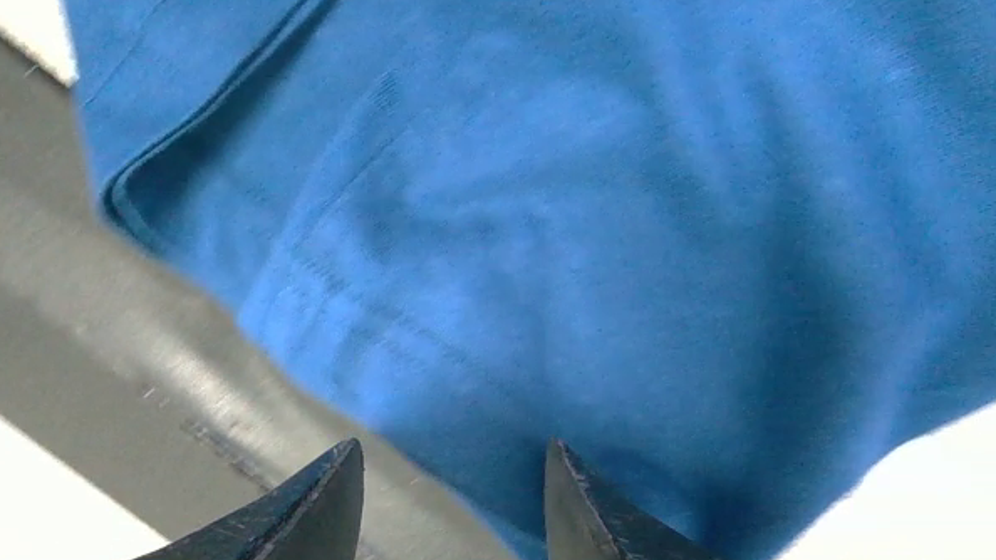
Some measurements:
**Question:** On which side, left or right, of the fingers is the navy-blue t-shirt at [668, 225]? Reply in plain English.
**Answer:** The lateral correction needed for the navy-blue t-shirt is to the right.

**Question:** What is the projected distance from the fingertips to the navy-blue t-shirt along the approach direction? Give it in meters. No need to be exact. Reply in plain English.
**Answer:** The gripper's remaining advance to be level with the navy-blue t-shirt is 0.03 metres.

